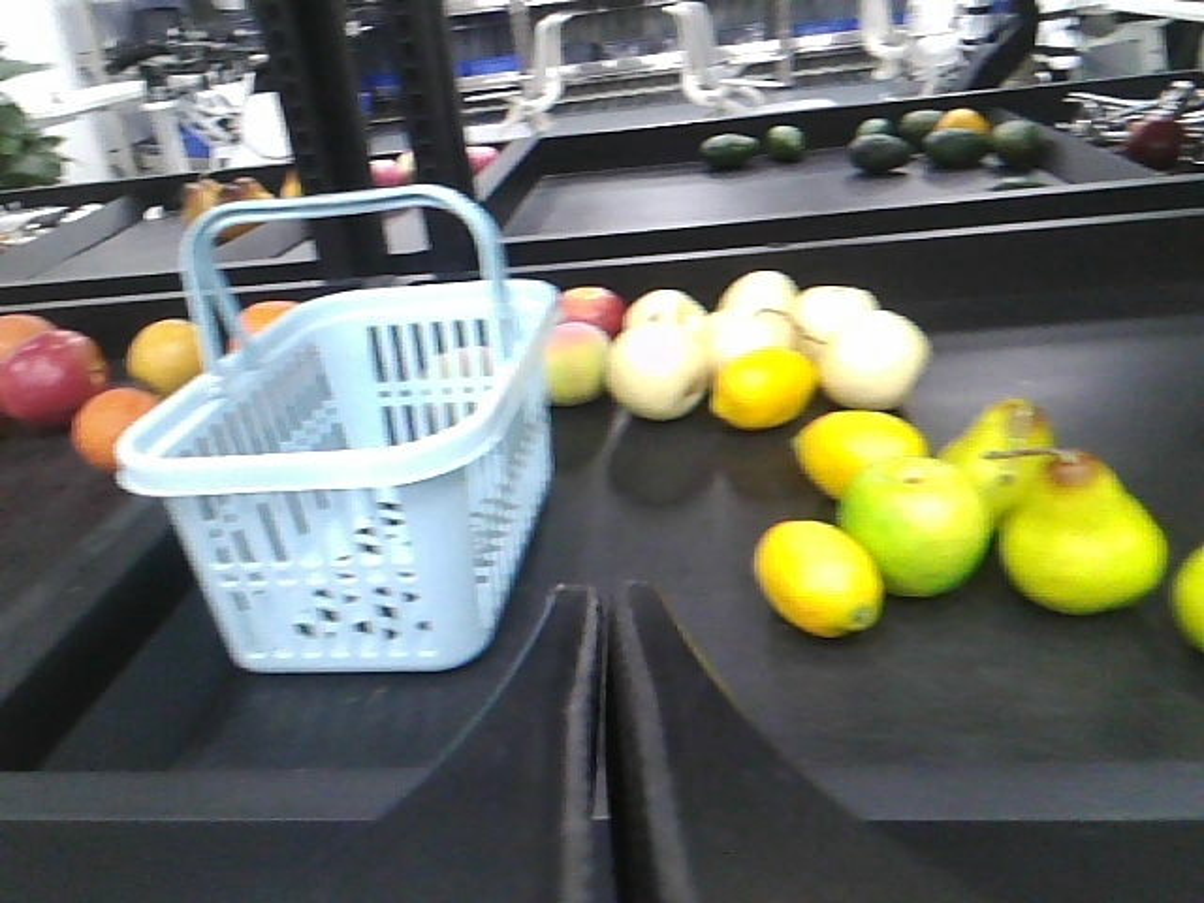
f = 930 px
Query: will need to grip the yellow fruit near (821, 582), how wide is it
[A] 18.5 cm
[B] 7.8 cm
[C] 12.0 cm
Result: [B] 7.8 cm
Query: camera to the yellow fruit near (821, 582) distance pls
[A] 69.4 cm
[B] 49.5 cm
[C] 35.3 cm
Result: [B] 49.5 cm
